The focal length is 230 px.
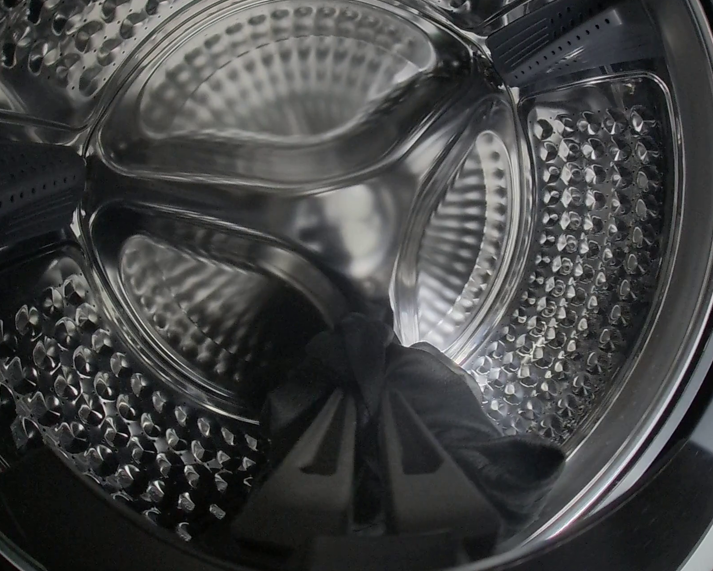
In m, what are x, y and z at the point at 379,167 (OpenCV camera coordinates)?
(0.019, -0.096, 0.173)

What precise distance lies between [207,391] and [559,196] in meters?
0.438

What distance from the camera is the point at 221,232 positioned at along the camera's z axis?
172 mm

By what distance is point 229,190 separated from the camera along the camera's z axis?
0.161 m

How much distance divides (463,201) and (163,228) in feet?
1.007

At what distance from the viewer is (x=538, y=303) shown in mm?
230

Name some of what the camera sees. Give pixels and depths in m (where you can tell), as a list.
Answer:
- steel drum (292, 100): 0.155 m
- black garment (478, 432)

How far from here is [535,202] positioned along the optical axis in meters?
0.222

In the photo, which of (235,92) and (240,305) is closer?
(235,92)

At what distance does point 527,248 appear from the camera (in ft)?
0.799

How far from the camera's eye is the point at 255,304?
21.3 centimetres

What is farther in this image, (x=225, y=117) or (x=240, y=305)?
(x=240, y=305)

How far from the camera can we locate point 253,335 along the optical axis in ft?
0.753

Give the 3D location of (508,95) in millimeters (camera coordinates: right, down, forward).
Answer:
(165, -202, 172)

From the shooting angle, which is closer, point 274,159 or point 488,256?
point 274,159

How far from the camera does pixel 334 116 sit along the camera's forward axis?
16.2 cm

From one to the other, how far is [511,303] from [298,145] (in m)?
0.301

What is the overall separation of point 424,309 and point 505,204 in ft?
0.562
